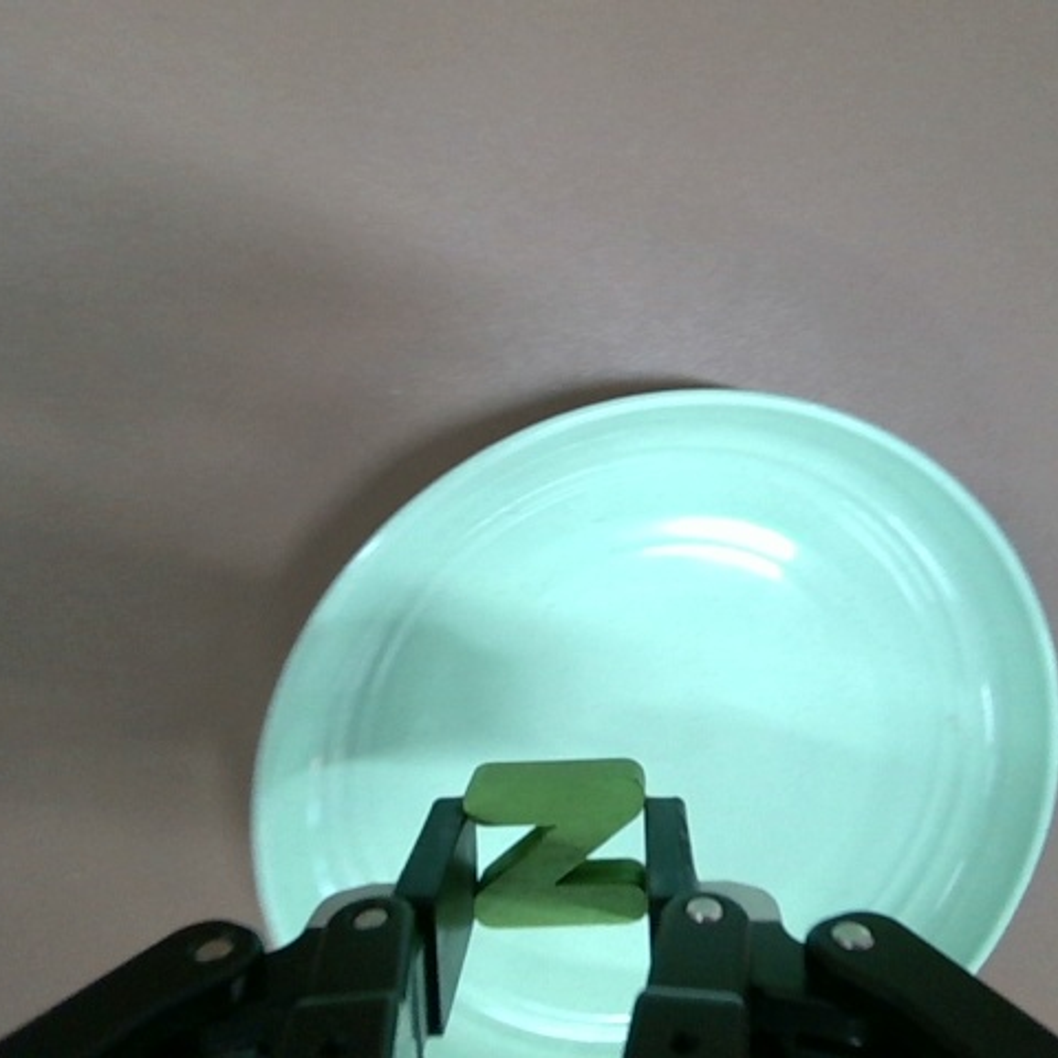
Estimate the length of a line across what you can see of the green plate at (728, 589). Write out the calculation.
True size ~ 18.2 cm
Edge pixels: (289, 659), (1056, 686)
Size in pixels = sqrt((1056 - 289)**2 + (686 - 659)**2) = 767 px
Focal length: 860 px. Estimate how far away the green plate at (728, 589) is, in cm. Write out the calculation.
Depth = focal length * true size / size in pixels = 860 * 18.2 / 767 = 20.4 cm
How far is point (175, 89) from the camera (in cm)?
17.4
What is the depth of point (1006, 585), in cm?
20.8
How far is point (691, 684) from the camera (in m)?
0.220
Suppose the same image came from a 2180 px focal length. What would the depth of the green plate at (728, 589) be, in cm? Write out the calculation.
Depth = focal length * true size / size in pixels = 2180 * 18.2 / 767 = 51.7 cm
